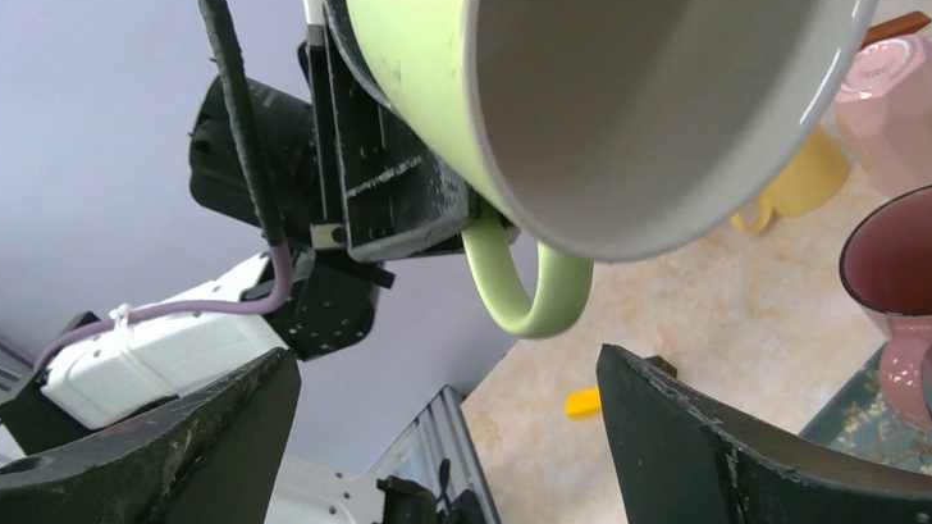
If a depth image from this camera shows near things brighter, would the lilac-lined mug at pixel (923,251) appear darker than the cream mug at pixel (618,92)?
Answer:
yes
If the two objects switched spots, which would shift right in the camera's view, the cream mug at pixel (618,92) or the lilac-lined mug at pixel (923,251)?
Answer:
the cream mug
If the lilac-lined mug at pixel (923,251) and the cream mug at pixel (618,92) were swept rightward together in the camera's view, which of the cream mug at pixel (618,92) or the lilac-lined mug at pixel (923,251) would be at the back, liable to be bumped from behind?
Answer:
the cream mug
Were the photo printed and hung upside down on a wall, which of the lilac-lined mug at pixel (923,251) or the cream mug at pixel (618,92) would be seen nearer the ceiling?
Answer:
the lilac-lined mug
